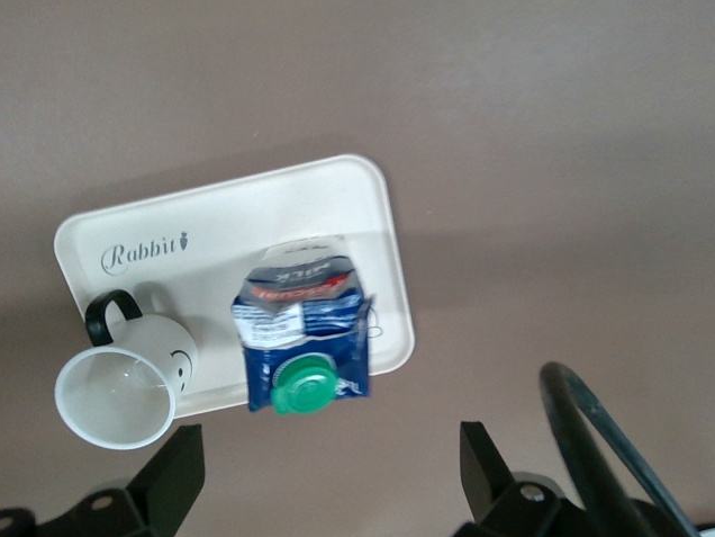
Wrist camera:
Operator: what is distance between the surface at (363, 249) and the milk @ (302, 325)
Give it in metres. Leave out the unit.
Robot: 0.149
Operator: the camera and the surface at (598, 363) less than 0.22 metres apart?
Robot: No
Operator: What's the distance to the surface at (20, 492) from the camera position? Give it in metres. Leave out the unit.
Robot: 0.483
